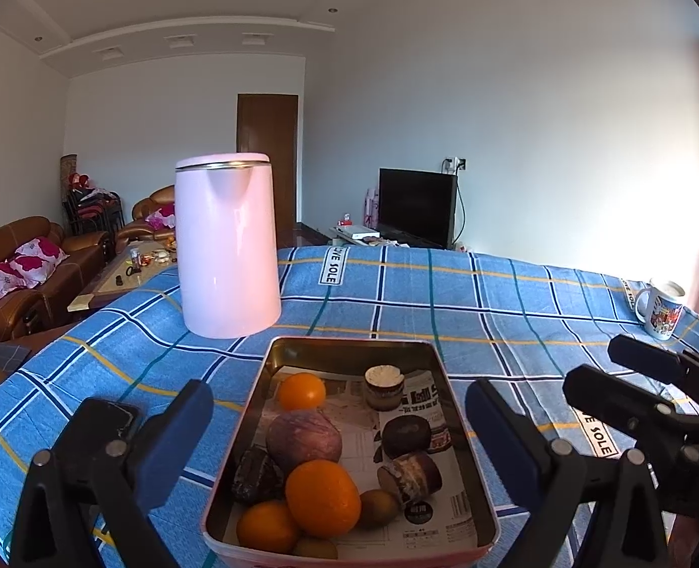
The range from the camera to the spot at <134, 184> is 3190 mm.
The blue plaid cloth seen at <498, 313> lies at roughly 432 mm from the camera.
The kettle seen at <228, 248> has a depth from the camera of 325 mm.
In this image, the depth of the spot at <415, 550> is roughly 130 mm.
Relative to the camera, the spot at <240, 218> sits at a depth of 321 mm.
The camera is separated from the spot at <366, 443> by 216 mm.
